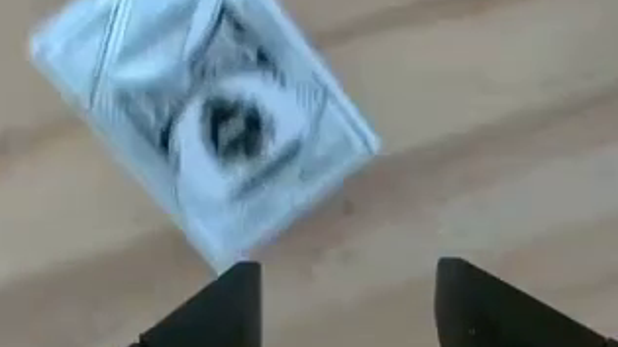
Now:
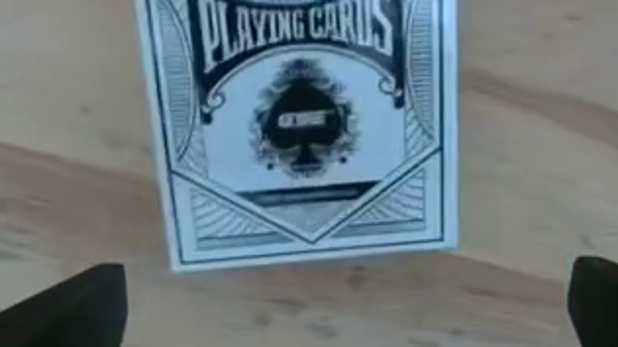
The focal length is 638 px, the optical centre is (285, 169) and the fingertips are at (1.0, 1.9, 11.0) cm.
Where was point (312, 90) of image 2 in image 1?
[223, 110]
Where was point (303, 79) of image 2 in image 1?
[213, 107]
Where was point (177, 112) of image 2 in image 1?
[158, 177]
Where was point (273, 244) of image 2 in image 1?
[269, 217]
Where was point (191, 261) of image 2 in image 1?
[227, 258]
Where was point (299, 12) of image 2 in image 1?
[189, 69]
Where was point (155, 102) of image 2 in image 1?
[143, 180]
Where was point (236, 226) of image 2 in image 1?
[239, 220]
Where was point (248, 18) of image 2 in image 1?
[162, 93]
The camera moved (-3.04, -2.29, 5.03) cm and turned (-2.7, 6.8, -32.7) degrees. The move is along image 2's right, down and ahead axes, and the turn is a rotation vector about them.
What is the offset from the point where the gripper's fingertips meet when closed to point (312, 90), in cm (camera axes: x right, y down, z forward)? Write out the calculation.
Same point in image 1: (223, 110)
Lens distortion: small
With the camera's turn undone = (223, 110) rotated by (2.7, -6.8, 32.7) degrees = (200, 34)
Shift in x = 200 - 312 = -112 px
Pixels from centre = 200 - 285 = -85 px
Depth = (focal length · move right - pixels from centre · move ahead) / shift = (638 · (-3.04) - (-85) · 5.03) / (-112) = (-1939.52 - (-427.55)) / (-112) = -1511.97 / (-112) = 13.5 cm
Right of the camera = (x - centre x) · depth / focal length = (312 - 285) · 13.5 / 638 = 0.6 cm
Down from the camera = (y - centre y) · depth / focal length = (90 - 169) · 13.5 / 638 = -1.7 cm
Offset = (right, down, depth) - fingertips = (0.6, -1.7, 13.5) - (1.0, 1.9, 11.0) = (-0.4, -3.6, 2.5) cm
Between the fingers? no
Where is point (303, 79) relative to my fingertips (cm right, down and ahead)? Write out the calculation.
Same point in image 1: (213, 107)
Lens distortion: small
With the camera's turn undone = (213, 107) rotated by (2.7, -6.8, 32.7) degrees = (193, 26)
Shift in x = 193 - 303 = -110 px
Pixels from centre = 193 - 285 = -92 px
Depth = (focal length · move right - pixels from centre · move ahead) / shift = (638 · (-3.04) - (-92) · 5.03) / (-110) = (-1939.52 - (-462.76)) / (-110) = -1476.76 / (-110) = 13.4 cm
Right of the camera = (x - centre x) · depth / focal length = (303 - 285) · 13.4 / 638 = 0.4 cm
Down from the camera = (y - centre y) · depth / focal length = (79 - 169) · 13.4 / 638 = -1.9 cm
Offset = (right, down, depth) - fingertips = (0.4, -1.9, 13.4) - (1.0, 1.9, 11.0) = (-0.6, -3.8, 2.4) cm
Between the fingers? no
